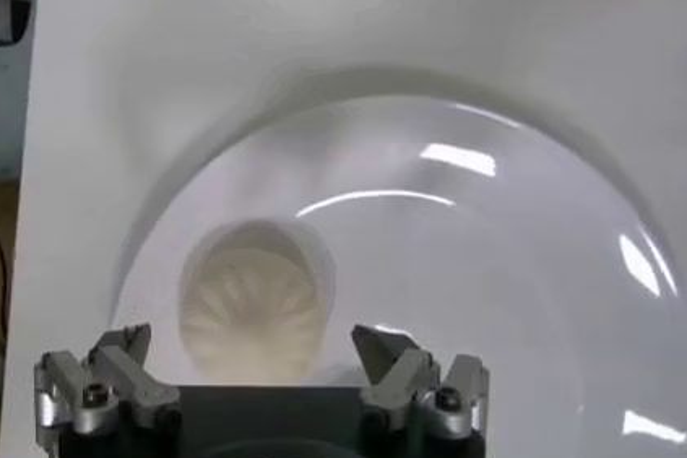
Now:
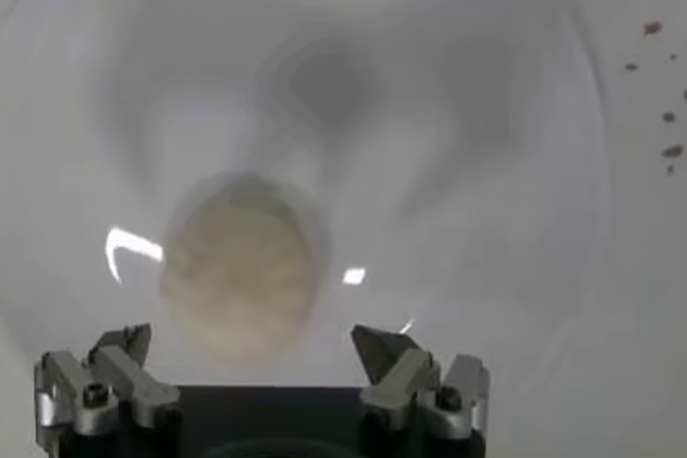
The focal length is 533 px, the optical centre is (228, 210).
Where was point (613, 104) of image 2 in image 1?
out of view
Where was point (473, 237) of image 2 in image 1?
[575, 412]
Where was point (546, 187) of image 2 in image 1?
[640, 363]
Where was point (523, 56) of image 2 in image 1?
[601, 248]
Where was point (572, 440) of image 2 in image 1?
out of view
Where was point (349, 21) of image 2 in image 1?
[438, 224]
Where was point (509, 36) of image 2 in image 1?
[585, 232]
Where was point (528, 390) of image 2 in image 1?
out of view
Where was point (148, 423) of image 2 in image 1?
on the gripper
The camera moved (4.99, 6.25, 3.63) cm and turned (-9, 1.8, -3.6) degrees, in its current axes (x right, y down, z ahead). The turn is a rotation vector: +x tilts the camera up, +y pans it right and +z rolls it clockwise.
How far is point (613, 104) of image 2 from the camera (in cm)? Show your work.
In image 1: out of view, so can't triangulate
Depth by eye: about 27.6 cm
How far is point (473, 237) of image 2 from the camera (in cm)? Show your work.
In image 1: (575, 412)
Lens distortion: small
Corrected for the turn = (575, 412) rotated by (9, -1.8, 3.6) degrees = (526, 337)
Parallax in y = 337 - 237 = 100 px
Pixels from centre = 337 - 210 = 127 px
Depth = (focal length * move down - pixels from centre * move ahead) / parallax = (533 * 6.25 - 127 * 3.63) / 100 = (3331.25 - 461.01) / 100 = 2870.24 / 100 = 28.7 cm
